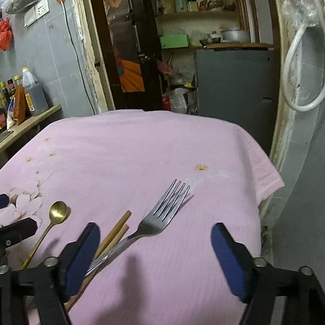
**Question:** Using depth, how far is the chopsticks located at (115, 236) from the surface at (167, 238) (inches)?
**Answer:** approx 2.0 in

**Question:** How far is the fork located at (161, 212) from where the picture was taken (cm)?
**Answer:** It's 17.6 cm away.

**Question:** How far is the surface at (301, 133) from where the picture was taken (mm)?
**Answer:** Maybe 515 mm.

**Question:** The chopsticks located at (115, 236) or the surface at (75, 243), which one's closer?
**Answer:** The surface at (75, 243) is closer.

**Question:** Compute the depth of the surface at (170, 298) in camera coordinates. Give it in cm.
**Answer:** Approximately 10.5 cm.

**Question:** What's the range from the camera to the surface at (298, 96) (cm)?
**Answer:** Around 45.4 cm.

